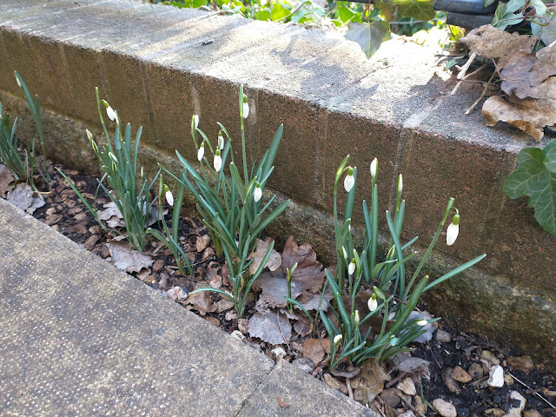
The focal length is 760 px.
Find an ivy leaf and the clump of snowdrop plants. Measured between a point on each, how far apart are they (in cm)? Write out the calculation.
Ivy leaf: pixel (368, 36), depth ≈ 79.2 cm
Clump of snowdrop plants: pixel (231, 200), depth ≈ 80.8 cm
Offset in the image plane ≈ 22.5 cm
Depth offset = 80.8 - 79.2 = 1.6 cm
Straight-line distance = sqrt(offset in the image plane^2 + depth offset^2) = sqrt(22.5^2 + 1.6^2) = 22.6 cm
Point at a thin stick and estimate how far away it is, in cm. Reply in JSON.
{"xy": [481, 95], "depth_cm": 73.3}
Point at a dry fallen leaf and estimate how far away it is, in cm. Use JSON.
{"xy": [497, 43], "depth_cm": 72.5}
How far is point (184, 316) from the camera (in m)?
0.714
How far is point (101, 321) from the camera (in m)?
0.708
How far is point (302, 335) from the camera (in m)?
0.782
